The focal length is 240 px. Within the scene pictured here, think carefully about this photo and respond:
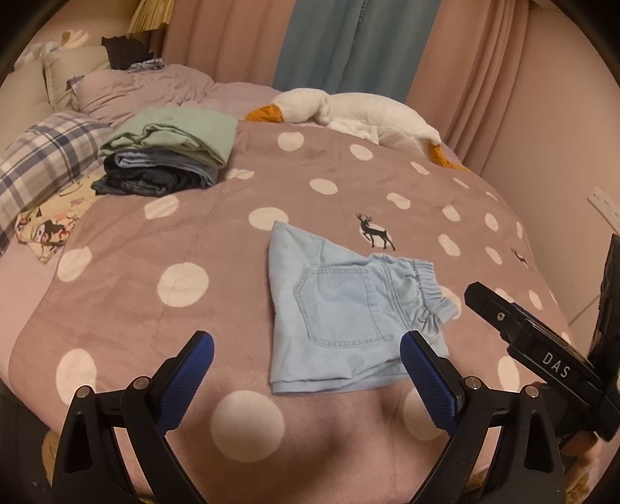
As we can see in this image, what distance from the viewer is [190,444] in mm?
146

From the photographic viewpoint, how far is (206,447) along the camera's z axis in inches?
5.86

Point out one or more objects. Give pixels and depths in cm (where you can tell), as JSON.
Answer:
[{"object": "plaid pillow", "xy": [42, 163]}, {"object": "white plush goose", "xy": [348, 110], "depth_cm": 72.0}]

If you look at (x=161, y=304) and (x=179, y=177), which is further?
(x=179, y=177)

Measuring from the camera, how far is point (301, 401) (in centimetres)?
20.2

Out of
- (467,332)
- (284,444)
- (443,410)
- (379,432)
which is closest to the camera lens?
(443,410)

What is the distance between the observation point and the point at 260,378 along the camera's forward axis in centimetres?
21.0

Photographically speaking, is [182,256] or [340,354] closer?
[340,354]

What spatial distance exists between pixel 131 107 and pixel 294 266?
827 mm

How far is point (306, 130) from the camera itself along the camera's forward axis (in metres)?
0.582

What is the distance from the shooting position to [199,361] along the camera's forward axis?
9.3 cm

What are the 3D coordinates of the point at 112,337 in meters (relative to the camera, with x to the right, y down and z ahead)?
(-0.216, 0.078, 0.187)

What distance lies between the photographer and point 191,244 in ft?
1.028

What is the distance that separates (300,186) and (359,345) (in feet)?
1.220

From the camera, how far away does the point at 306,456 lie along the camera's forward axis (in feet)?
0.538

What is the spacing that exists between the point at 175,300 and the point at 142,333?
0.059 m

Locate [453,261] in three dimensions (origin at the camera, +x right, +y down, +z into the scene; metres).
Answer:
(0.302, -0.008, 0.434)

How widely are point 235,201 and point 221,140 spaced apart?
0.127 meters
